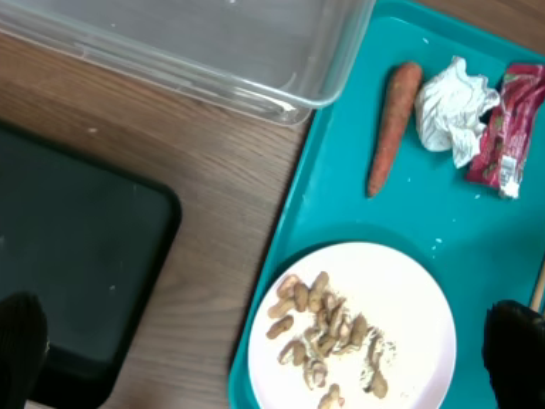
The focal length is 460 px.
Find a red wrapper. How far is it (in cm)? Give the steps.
Location: (497, 165)
Opposite edges: (491, 187), (533, 64)
Span in the image = √((533 - 491)² + (187 - 64)²) = 130 px
Real span ≈ 12.4 cm
Distance from the camera = focal length · real span / span in the image = 460 · 12.4 / 130 = 43.9 cm
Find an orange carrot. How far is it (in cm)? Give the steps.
Location: (409, 74)
Opposite edges: (371, 196), (411, 62)
Span in the image = √((411 - 371)² + (196 - 62)²) = 140 px
Real span ≈ 12.4 cm
Distance from the camera = focal length · real span / span in the image = 460 · 12.4 / 140 = 40.7 cm
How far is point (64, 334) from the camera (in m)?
0.38
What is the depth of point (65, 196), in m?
0.39
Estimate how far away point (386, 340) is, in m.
0.41
